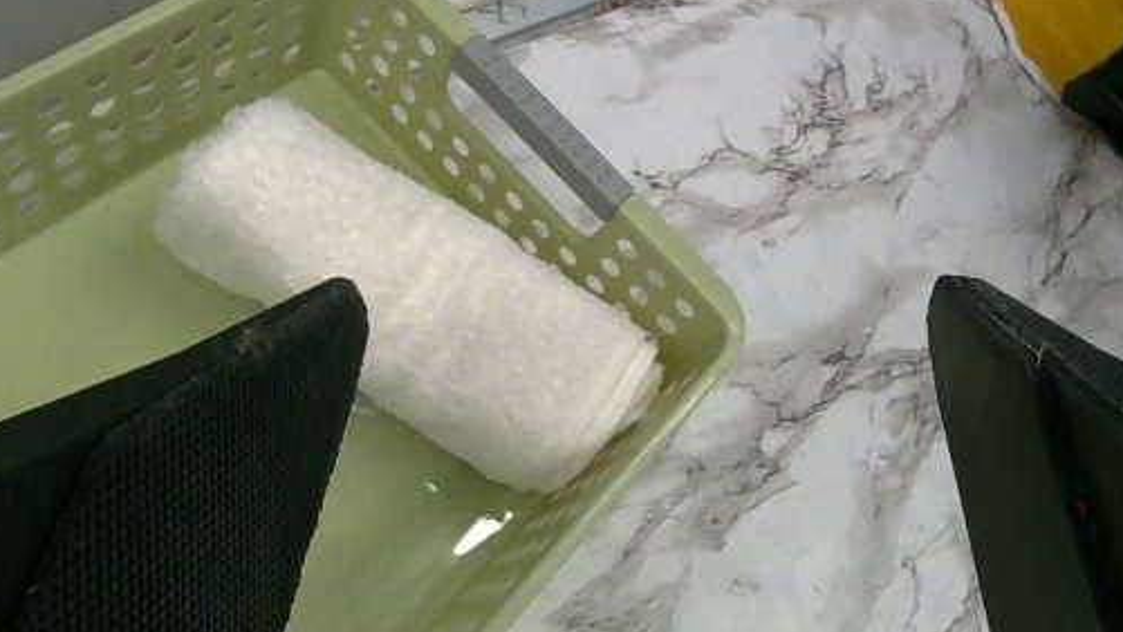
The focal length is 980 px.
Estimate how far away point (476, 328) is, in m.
0.313
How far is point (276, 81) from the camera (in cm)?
38.4
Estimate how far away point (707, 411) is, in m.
0.407
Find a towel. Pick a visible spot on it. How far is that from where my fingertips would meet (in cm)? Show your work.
Where the fingertips would meet: at (645, 299), depth ≈ 14.9 cm
Towel: at (514, 373), depth ≈ 31.1 cm
Ahead = object depth - fingertip depth = 31.1 - 14.9 = 16.2 cm
Right of the fingertips ≈ -5.0 cm
Down from the fingertips ≈ 4.4 cm
Distance = sqrt(ahead^2 + right^2 + down^2) = sqrt(16.2^2 + (-5.0)^2 + 4.4^2) = 17.5 cm
